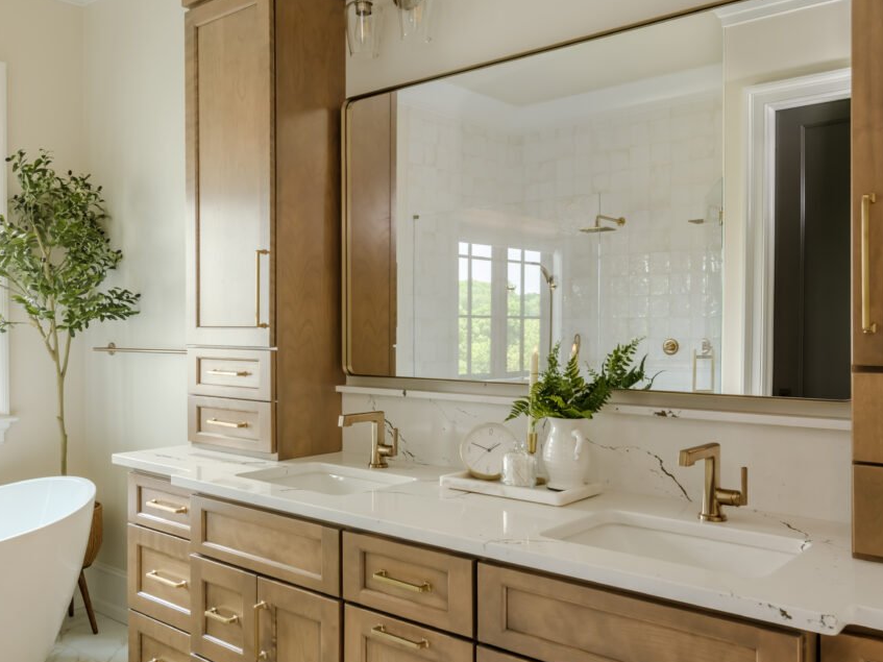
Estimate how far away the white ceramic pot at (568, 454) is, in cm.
205.9
